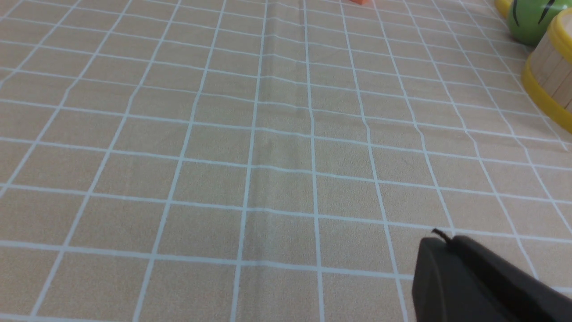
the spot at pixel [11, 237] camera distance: 0.23 m
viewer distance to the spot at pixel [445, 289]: 0.09 m
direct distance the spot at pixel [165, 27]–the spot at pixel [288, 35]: 0.13 m
